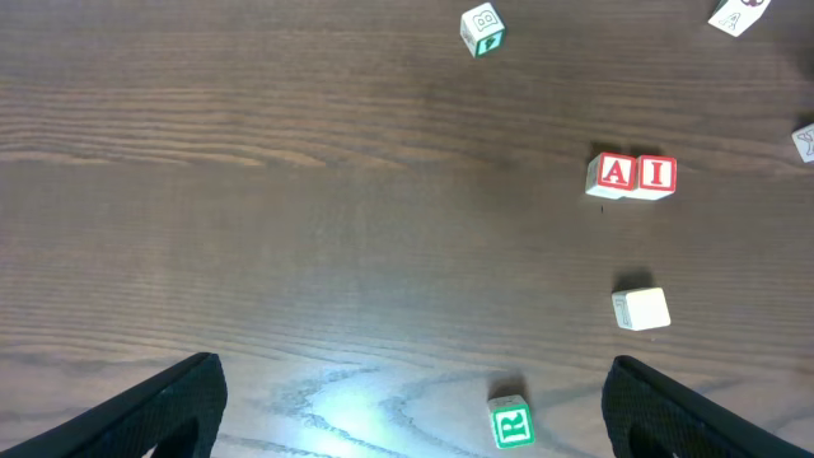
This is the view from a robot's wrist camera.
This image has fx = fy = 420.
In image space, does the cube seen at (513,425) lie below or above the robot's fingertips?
Below.
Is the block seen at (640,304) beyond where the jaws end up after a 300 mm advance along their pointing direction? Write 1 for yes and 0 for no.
0
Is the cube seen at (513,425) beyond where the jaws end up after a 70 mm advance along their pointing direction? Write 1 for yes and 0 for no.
1
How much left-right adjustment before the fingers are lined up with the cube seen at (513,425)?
Right 3.1 in.
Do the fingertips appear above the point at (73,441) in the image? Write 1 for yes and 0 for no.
1.
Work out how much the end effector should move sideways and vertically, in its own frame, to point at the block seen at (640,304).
Right 7.2 in, down 5.0 in.
